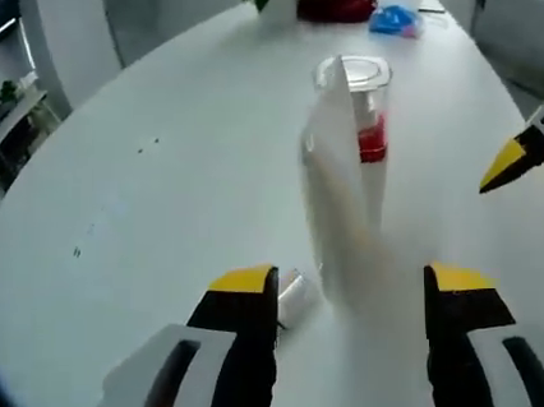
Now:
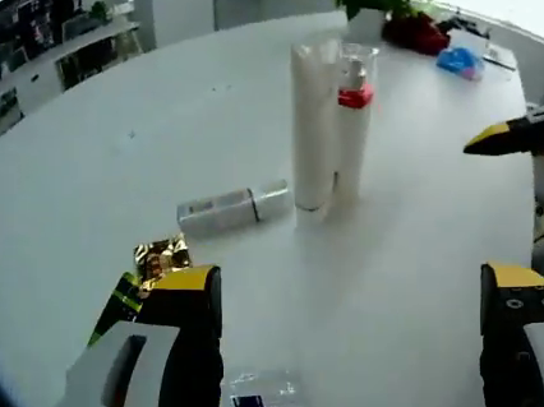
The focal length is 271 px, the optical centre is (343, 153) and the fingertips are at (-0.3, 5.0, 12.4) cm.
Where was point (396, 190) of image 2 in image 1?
[418, 219]
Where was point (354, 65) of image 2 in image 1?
[362, 98]
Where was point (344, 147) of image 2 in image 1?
[368, 199]
